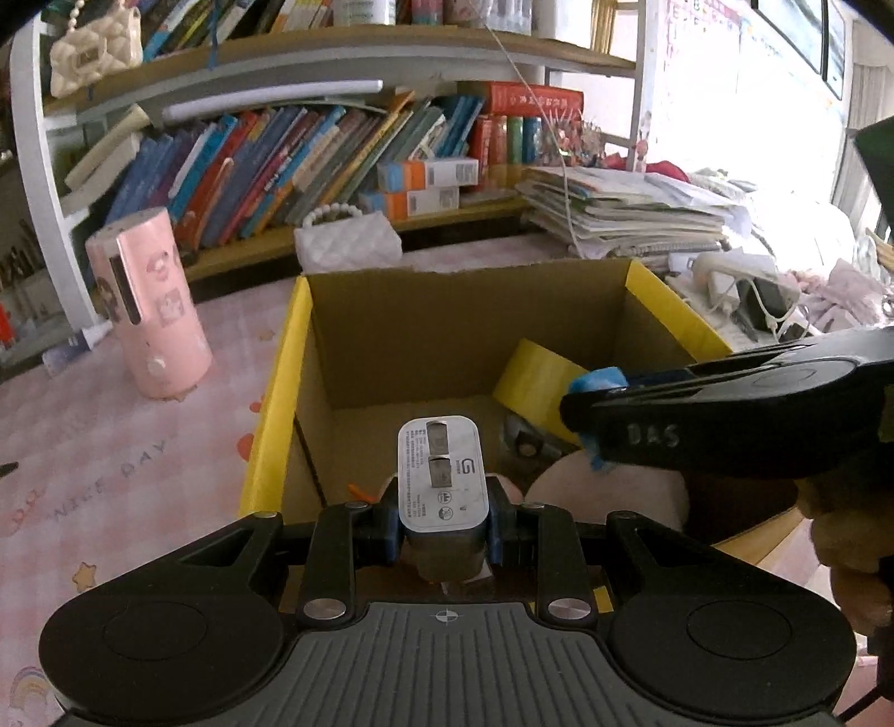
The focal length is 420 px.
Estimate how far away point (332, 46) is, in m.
0.405
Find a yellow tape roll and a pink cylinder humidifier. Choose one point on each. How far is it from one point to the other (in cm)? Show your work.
Yellow tape roll: pixel (535, 379), depth ≈ 24.3 cm
Pink cylinder humidifier: pixel (134, 261), depth ≈ 25.0 cm
Offset in the image plane ≈ 31.4 cm
Depth offset = 25.0 − 24.3 = 0.7 cm
Total distance = √(offset in the image plane² + depth offset²) = √(31.4² + 0.7²) = 31.4 cm
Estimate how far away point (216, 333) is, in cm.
41.4
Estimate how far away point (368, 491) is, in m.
0.268
